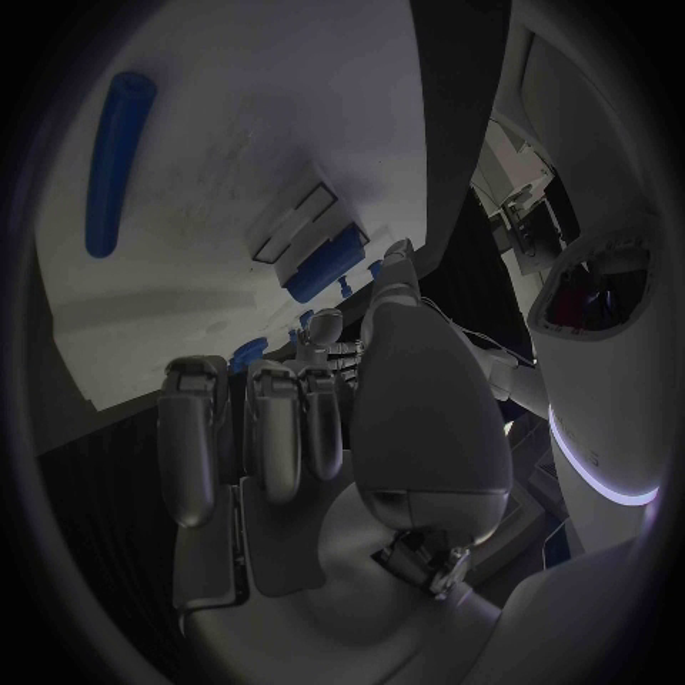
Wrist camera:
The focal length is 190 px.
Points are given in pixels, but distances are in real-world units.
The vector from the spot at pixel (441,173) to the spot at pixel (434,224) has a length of 12.1 centimeters.
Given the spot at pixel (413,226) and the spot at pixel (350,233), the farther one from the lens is the spot at pixel (413,226).
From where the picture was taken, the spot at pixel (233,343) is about 23.7 centimeters away.
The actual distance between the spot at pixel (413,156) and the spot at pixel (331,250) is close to 8.2 centimeters.
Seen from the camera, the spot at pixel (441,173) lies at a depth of 13.7 centimeters.
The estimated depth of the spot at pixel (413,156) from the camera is 10.6 centimeters.
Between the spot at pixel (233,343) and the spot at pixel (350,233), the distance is 20.1 centimeters.
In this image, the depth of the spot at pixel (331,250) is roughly 12.3 centimeters.
